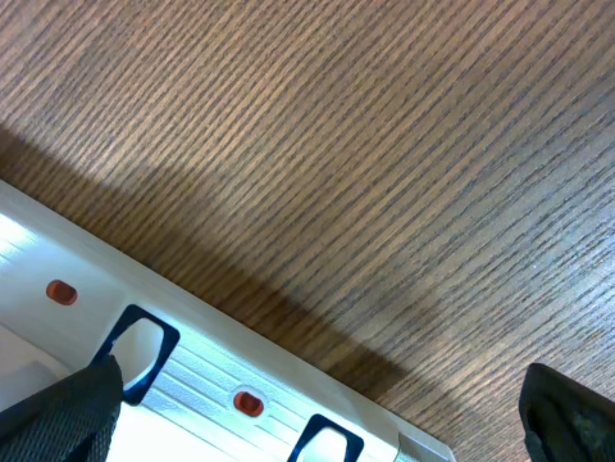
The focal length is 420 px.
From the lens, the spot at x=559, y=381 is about 8.0 cm away.
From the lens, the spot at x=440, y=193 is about 11.1 cm away.
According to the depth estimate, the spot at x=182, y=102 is 11.5 cm from the camera.
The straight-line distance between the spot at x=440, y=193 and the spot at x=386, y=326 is 4.0 cm.
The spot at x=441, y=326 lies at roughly 11.7 cm from the camera.
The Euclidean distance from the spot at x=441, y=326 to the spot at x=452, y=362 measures 1.1 cm.
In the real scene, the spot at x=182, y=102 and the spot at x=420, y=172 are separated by 6.8 cm, point to point.
